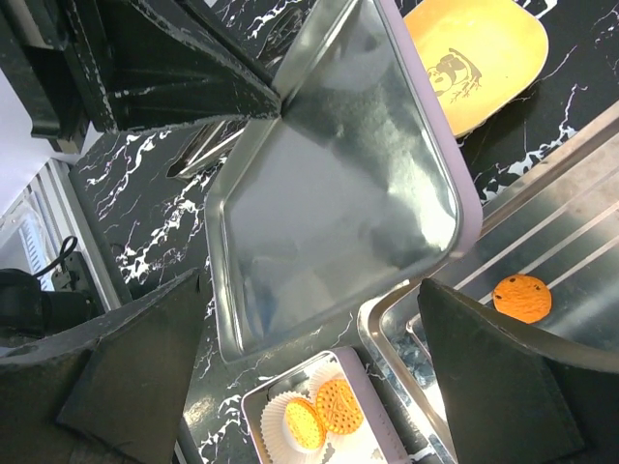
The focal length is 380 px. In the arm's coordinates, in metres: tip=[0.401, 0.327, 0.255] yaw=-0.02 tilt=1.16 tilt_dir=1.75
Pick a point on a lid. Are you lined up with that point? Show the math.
Lid: at (340, 198)
Spot straight below the gripper: (317, 287)
Gap right in the image ≈ 0.015 m
Gap up in the image ≈ 0.033 m
Image right, in the arm's axes = (cos(yaw), sin(yaw)) = (cos(-0.02), sin(-0.02)) = (1.000, -0.020)
Image up, in the arm's axes = (-sin(yaw), cos(yaw)) = (0.020, 1.000)
Move = gap right × image right + gap up × image up = 0.015 × (1.000, -0.020) + 0.033 × (0.020, 1.000) = (0.016, 0.033) m
New position = tip + move = (0.401, 0.327) + (0.016, 0.033) = (0.417, 0.360) m
Length of the move = √(0.016² + 0.033²) = 0.037 m
Lined up (within 0.02 m)? 0.037 ≥ 0.02, so no
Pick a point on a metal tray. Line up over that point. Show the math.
Metal tray: at (551, 227)
Spot straight below the gripper: (317, 287)
Gap right in the image ≈ 0.123 m
Gap up in the image ≈ 0.068 m
Image right, in the arm's axes = (cos(yaw), sin(yaw)) = (cos(-0.02), sin(-0.02)) = (1.000, -0.020)
Image up, in the arm's axes = (-sin(yaw), cos(yaw)) = (0.020, 1.000)
Move = gap right × image right + gap up × image up = 0.123 × (1.000, -0.020) + 0.068 × (0.020, 1.000) = (0.124, 0.066) m
New position = tip + move = (0.401, 0.327) + (0.124, 0.066) = (0.525, 0.393) m
Length of the move = √(0.124² + 0.066²) = 0.140 m
Already lined up (within 0.02 m)? 0.140 ≥ 0.02, so no
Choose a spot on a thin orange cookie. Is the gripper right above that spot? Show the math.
Thin orange cookie: at (520, 297)
Spot straight below the gripper: (317, 287)
Gap right in the image ≈ 0.091 m
Gap up in the image ≈ 0.010 m (as if seen from straight overhead; perspective puts the point's pixel below the landing spot)
Image right, in the arm's axes = (cos(yaw), sin(yaw)) = (cos(-0.02), sin(-0.02)) = (1.000, -0.020)
Image up, in the arm's axes = (-sin(yaw), cos(yaw)) = (0.020, 1.000)
Move = gap right × image right + gap up × image up = 0.091 × (1.000, -0.020) + 0.010 × (0.020, 1.000) = (0.091, 0.008) m
New position = tip + move = (0.401, 0.327) + (0.091, 0.008) = (0.492, 0.335) m
Length of the move = √(0.091² + 0.008²) = 0.091 m
Lined up (within 0.02 m)? 0.091 ≥ 0.02, so no
